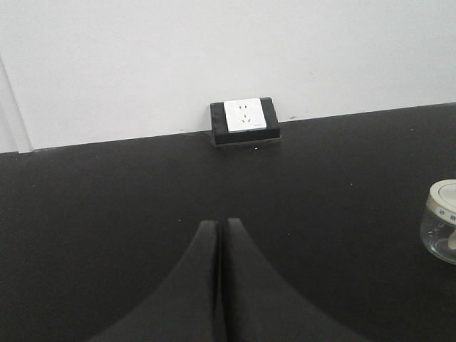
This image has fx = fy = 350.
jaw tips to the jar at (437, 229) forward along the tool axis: 24cm
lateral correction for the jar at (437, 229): right
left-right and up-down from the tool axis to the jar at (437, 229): 26cm right, then 16cm down
